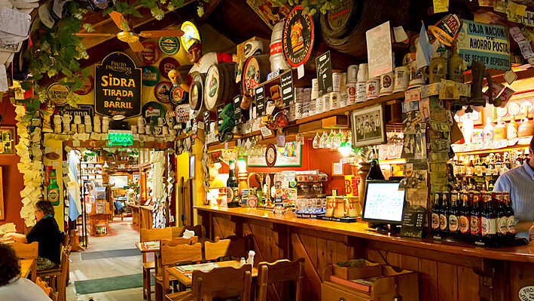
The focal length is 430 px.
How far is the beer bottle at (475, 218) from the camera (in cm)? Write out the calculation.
Edges: (475, 191), (475, 239)
Actual size ~ 28.9 cm
Size in pixels = 239 - 191 = 48 px
Distance = focal length * actual size / size in pixels = 430 * 28.9 / 48 = 258.9 cm
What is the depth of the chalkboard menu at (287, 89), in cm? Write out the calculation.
Edges: (286, 71), (288, 107)
Actual size ~ 38.9 cm
Size in pixels = sqrt((288 - 286)**2 + (107 - 71)**2) = 36 px
Distance = focal length * actual size / size in pixels = 430 * 38.9 / 36 = 464.6 cm
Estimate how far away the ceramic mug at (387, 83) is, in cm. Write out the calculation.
Edges: (387, 72), (386, 94)
Actual size ~ 16.6 cm
Size in pixels = sqrt((387 - 386)**2 + (94 - 72)**2) = 22 px
Distance = focal length * actual size / size in pixels = 430 * 16.6 / 22 = 324.5 cm
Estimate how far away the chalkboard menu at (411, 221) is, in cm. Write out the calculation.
Edges: (417, 205), (410, 237)
Actual size ~ 22.5 cm
Size in pixels = sqrt((417 - 410)**2 + (237 - 205)**2) = 33 px
Distance = focal length * actual size / size in pixels = 430 * 22.5 / 33 = 293.2 cm
